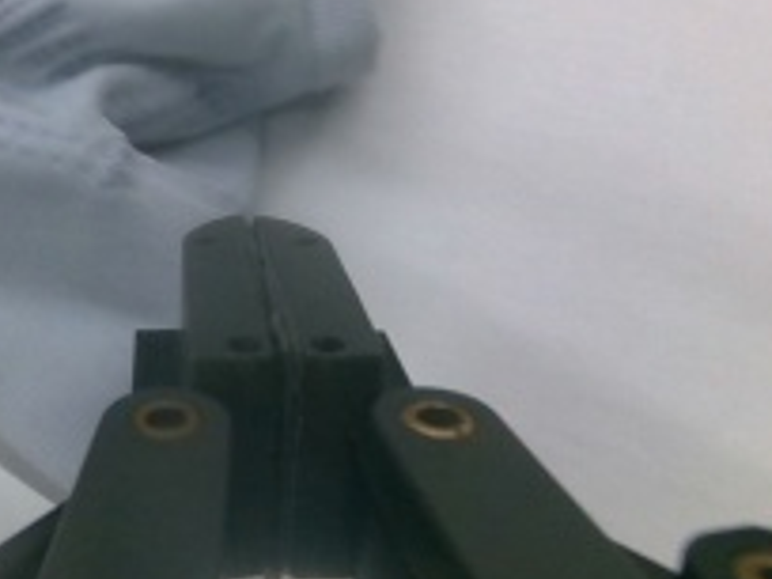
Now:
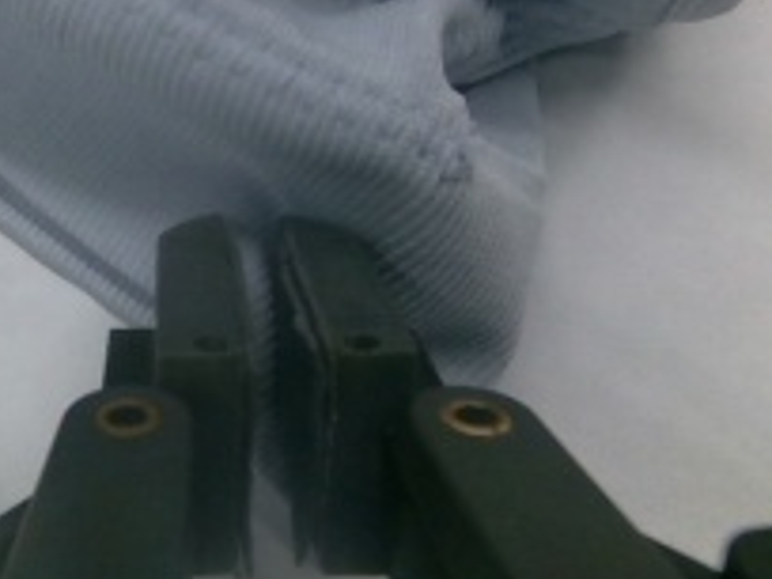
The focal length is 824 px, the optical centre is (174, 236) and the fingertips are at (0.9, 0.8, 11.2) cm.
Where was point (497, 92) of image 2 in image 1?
[216, 142]
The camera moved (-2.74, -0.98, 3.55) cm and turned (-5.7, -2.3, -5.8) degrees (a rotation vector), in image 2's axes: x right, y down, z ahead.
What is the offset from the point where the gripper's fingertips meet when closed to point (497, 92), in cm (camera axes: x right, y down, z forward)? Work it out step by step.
Match in image 1: (216, 142)
Lens distortion: small
Corrected for the turn = (216, 142) rotated by (5.7, 2.3, 5.8) degrees = (264, 64)
Disparity in x = 264 - 497 = -233 px
Pixels from centre = 264 - 174 = 90 px
Depth = (focal length * move right - pixels from centre * move ahead) / disparity = (824 * (-2.74) - 90 * 3.55) / (-233) = (-2257.76 - 319.5) / (-233) = -2577.26 / (-233) = 11.1 cm
Right of the camera = (x - centre x) * depth / focal length = (497 - 174) * 11.1 / 824 = 4.4 cm
Down from the camera = (y - centre y) * depth / focal length = (92 - 236) * 11.1 / 824 = -1.9 cm
Offset = (right, down, depth) - fingertips = (4.4, -1.9, 11.1) - (0.9, 0.8, 11.2) = (3.5, -2.7, -0.1) cm
Between the fingers? no
